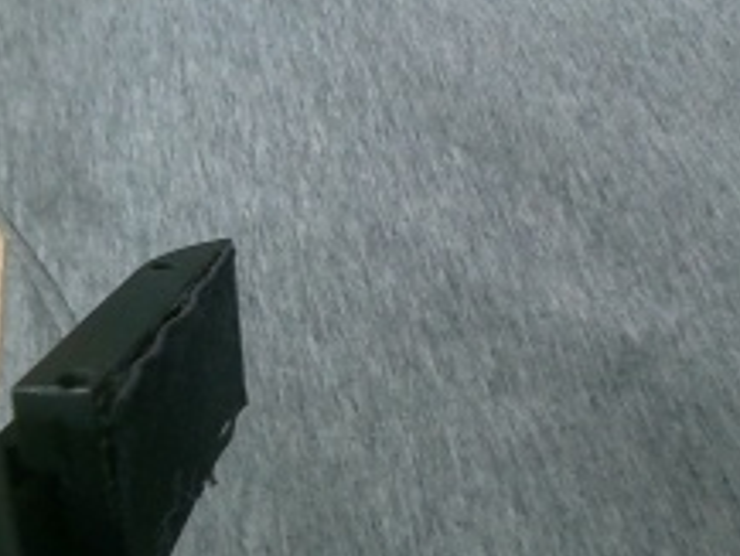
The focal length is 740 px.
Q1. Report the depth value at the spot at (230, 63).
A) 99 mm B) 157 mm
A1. B)

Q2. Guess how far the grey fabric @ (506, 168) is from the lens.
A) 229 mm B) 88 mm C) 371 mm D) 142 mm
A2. D)

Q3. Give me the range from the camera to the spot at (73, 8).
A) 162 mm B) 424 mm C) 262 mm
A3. A)

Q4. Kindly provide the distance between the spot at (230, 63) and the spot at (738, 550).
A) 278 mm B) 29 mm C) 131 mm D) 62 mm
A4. C)

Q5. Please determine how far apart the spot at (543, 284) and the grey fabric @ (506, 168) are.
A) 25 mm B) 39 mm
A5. A)

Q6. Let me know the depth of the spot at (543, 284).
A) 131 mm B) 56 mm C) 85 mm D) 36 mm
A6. A)

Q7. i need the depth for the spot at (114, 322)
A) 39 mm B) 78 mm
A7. B)

